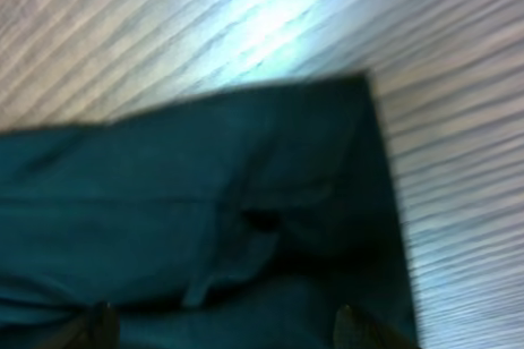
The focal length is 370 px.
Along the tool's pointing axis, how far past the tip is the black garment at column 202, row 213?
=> It's 9.8 cm.
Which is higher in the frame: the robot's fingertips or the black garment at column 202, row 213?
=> In the frame, the black garment at column 202, row 213 appears higher than the robot's fingertips.
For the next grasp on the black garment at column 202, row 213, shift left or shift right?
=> It's left for the black garment at column 202, row 213.
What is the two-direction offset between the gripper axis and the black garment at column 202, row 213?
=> Move 1.3 cm left and 2.1 cm down.
